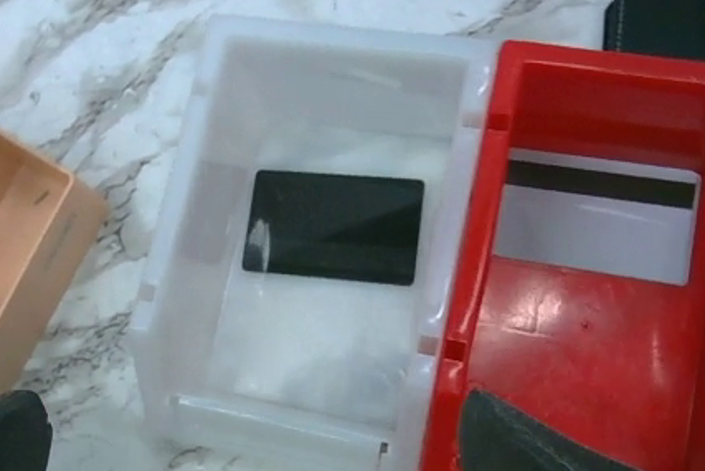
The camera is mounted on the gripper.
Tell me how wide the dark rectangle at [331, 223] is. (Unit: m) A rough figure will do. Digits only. 0.05
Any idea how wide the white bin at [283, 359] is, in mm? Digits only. 118
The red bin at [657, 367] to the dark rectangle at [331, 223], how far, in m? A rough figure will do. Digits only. 0.16
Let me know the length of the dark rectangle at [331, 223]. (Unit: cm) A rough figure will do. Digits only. 8
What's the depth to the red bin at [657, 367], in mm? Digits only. 314
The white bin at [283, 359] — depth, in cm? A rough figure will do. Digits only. 35
